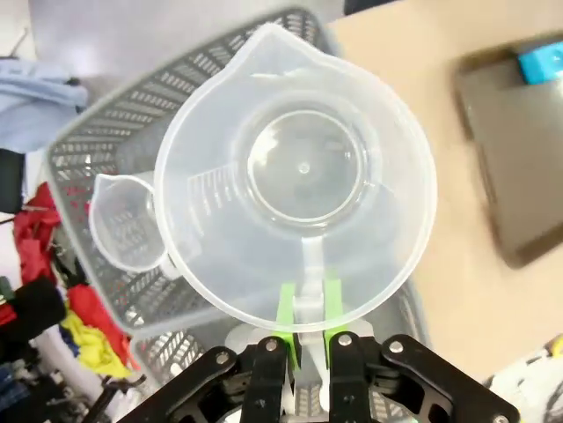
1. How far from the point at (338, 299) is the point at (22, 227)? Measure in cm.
167.3
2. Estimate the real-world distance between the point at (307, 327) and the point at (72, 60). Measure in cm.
179.4
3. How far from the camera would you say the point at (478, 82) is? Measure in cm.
32.1
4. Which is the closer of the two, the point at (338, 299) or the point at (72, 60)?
point at (338, 299)
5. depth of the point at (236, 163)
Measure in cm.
17.3
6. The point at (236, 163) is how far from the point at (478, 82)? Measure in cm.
33.6
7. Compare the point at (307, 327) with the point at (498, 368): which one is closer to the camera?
point at (307, 327)
